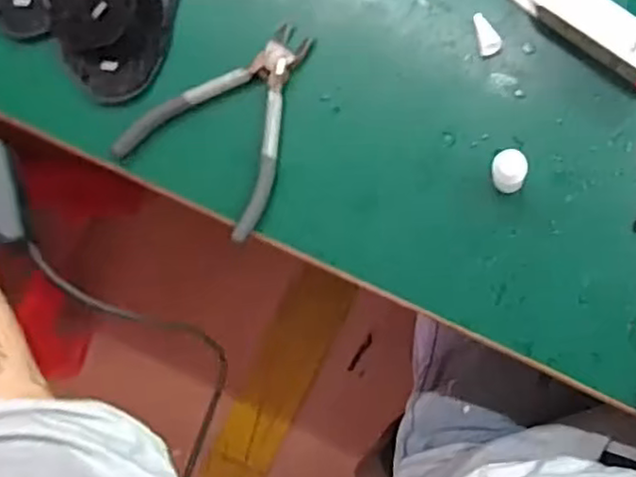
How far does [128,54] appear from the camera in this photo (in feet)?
1.652

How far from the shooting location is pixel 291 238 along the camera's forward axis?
0.461m

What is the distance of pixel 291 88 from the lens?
473mm

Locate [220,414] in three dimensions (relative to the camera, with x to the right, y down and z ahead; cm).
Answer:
(-16.2, 32.4, 127.4)

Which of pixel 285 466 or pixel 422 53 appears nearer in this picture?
pixel 422 53

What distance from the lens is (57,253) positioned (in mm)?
1237

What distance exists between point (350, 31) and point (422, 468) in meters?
0.373

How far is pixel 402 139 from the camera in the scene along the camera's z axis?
1.472ft

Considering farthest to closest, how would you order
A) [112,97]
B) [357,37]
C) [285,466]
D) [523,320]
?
1. [285,466]
2. [112,97]
3. [357,37]
4. [523,320]

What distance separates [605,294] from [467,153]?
13.6cm

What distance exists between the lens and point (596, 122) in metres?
0.413

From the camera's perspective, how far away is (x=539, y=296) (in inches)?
16.34

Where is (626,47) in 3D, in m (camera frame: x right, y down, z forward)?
(0.199, -0.126, 0.383)

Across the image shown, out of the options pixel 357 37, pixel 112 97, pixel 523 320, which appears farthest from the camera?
pixel 112 97

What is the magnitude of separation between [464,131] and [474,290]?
111 mm

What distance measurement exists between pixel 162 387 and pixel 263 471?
0.239m

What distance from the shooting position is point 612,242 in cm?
40.2

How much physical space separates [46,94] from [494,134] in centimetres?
32.0

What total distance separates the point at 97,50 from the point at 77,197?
0.761 metres

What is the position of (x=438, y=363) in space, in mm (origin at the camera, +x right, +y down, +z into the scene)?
(116, 118, 602)

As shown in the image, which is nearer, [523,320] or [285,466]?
[523,320]

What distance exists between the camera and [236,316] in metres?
1.269

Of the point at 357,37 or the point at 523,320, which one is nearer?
the point at 523,320
